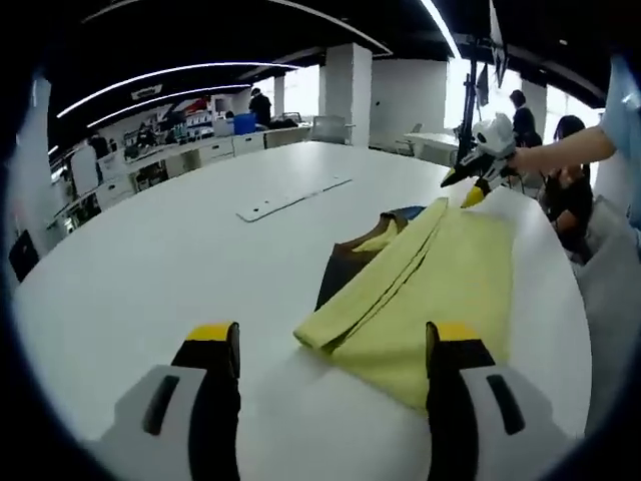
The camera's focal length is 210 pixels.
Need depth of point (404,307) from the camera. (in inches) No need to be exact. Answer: 7 inches
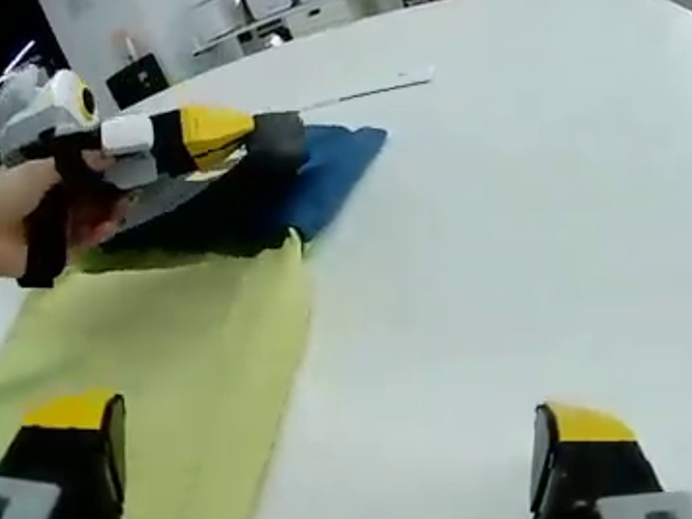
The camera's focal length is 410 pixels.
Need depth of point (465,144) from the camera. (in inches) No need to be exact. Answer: 12 inches
